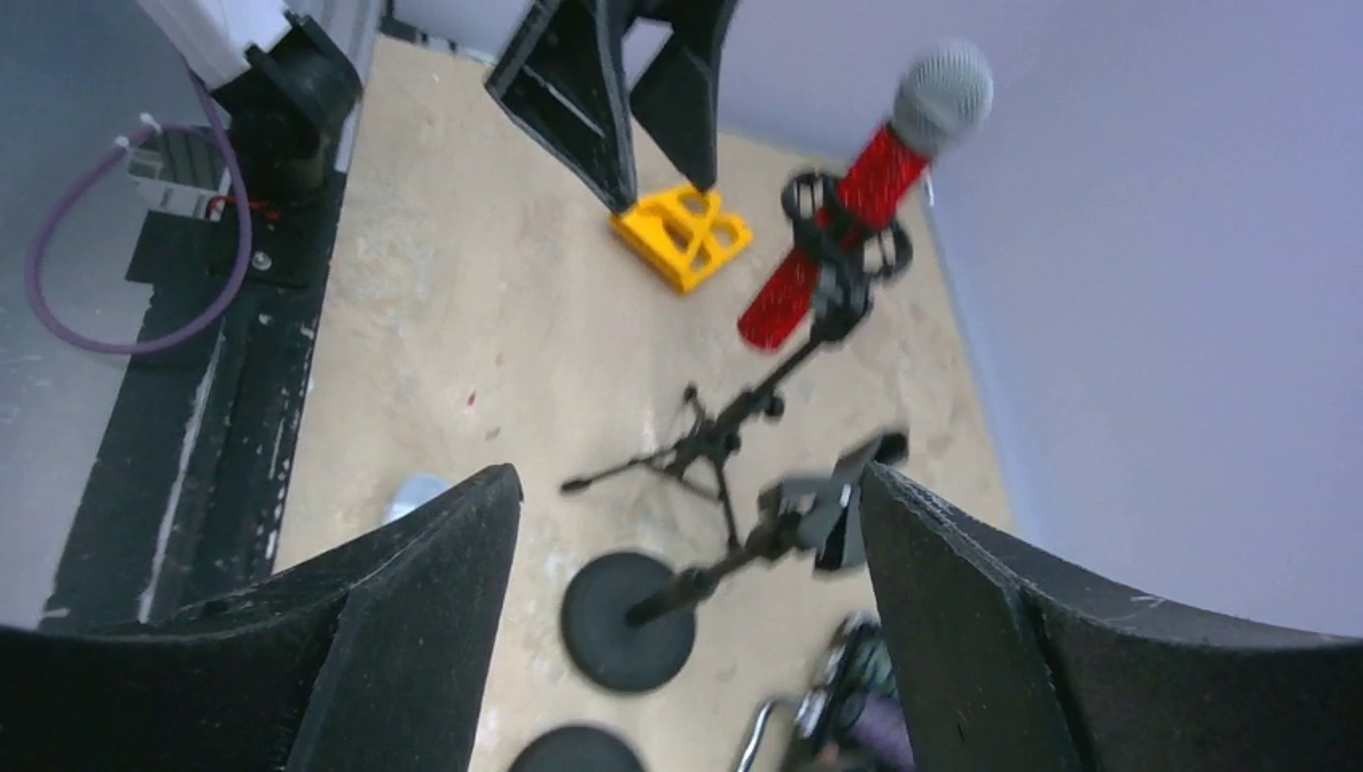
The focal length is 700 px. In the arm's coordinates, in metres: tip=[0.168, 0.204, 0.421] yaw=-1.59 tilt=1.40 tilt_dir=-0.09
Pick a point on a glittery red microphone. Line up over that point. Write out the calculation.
Glittery red microphone: at (944, 97)
Going straight down, the gripper lands at: (453, 740)
Gap right in the picture ≈ 0.157 m
Gap up in the picture ≈ 0.272 m
Picture right, in the arm's axes = (cos(yaw), sin(yaw)) = (cos(-1.59), sin(-1.59)) = (-0.019, -1.000)
Picture up, in the arm's axes = (-sin(yaw), cos(yaw)) = (1.000, -0.019)
Move = gap right × picture right + gap up × picture up = 0.157 × (-0.019, -1.000) + 0.272 × (1.000, -0.019) = (0.269, -0.162) m
New position = tip + move = (0.168, 0.204) + (0.269, -0.162) = (0.437, 0.042) m
Length of the move = √(0.269² + (-0.162)²) = 0.314 m
Lined up before the move (within 0.02 m)? 0.314 ≥ 0.02, so no
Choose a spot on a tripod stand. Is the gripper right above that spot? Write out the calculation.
Tripod stand: at (830, 232)
Going straight down, the gripper lands at: (453, 740)
Gap right in the picture ≈ 0.141 m
Gap up in the picture ≈ 0.252 m
Picture right, in the arm's axes = (cos(yaw), sin(yaw)) = (cos(-1.59), sin(-1.59)) = (-0.019, -1.000)
Picture up, in the arm's axes = (-sin(yaw), cos(yaw)) = (1.000, -0.019)
Move = gap right × picture right + gap up × picture up = 0.141 × (-0.019, -1.000) + 0.252 × (1.000, -0.019) = (0.249, -0.146) m
New position = tip + move = (0.168, 0.204) + (0.249, -0.146) = (0.417, 0.058) m
Length of the move = √(0.249² + (-0.146)²) = 0.289 m
Lined up (within 0.02 m)? 0.289 ≥ 0.02, so no
